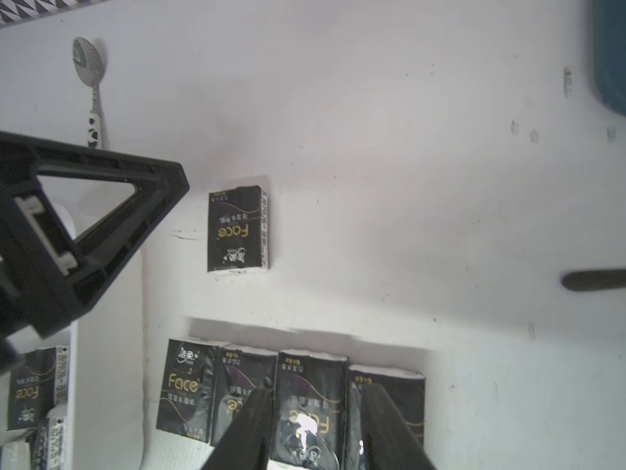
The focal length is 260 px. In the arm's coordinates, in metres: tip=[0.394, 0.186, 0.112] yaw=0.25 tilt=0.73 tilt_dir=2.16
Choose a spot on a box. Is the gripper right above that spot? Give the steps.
Box: pixel (312, 382)
Going straight down, the gripper lands at: (336, 354)
Offset right in the image ≈ -0.015 m
Offset up in the image ≈ -0.016 m
Image right, in the arm's axes = (cos(yaw), sin(yaw)) = (cos(0.25), sin(0.25)) = (0.969, 0.247)
Image up, in the arm's axes = (-sin(yaw), cos(yaw)) = (-0.247, 0.969)
Move = offset right × image right + offset up × image up = -0.015 × (0.969, 0.247) + (-0.016) × (-0.247, 0.969) = (-0.011, -0.019) m
Target = tip + move = (0.394, 0.186) + (-0.011, -0.019) = (0.383, 0.167) m
Length of the move = √((-0.011)² + (-0.019)²) = 0.022 m
Lined up (within 0.02 m)? 0.022 ≥ 0.02, so no
